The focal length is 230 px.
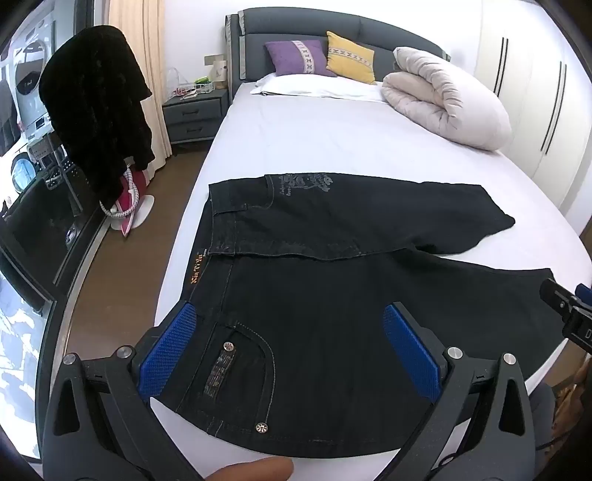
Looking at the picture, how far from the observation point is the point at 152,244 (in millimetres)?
1156

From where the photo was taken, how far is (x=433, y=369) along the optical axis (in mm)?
61

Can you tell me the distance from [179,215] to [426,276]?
1376 mm

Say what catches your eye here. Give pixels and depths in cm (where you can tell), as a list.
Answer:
- nightstand (194, 115): 142.4 cm
- stand (96, 111)
- rolled beige duvet (444, 100)
- white bed (333, 148)

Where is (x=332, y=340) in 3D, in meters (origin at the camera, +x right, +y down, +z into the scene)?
(0.045, 0.111, 0.242)

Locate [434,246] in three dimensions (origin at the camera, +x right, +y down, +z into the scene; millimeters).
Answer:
(255, 7, 360)

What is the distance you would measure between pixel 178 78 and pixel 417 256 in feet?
6.90

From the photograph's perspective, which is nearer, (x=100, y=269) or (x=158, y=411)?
(x=158, y=411)

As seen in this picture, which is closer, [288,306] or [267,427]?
[267,427]

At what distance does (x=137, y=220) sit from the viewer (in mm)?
1231

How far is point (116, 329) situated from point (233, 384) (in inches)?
40.49

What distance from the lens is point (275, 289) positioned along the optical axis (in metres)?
0.28

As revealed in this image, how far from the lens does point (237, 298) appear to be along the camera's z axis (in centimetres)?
27.2

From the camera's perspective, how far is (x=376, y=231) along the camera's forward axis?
1.211ft

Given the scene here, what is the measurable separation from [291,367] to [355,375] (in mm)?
71

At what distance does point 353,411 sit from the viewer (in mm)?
183

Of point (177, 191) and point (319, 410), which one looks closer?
point (319, 410)

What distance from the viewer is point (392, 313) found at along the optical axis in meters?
0.10
